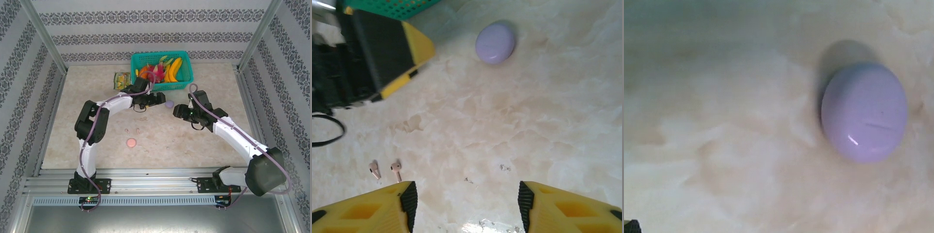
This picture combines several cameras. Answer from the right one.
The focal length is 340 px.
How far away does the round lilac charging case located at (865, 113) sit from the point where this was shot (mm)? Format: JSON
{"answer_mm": 153}

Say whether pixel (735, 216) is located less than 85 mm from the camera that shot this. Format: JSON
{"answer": false}

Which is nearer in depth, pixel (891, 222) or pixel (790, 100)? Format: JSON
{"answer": "pixel (790, 100)"}

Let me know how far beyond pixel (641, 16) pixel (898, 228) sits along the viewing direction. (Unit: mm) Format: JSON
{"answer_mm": 74}

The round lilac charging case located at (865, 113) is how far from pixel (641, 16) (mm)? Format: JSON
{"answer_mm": 98}

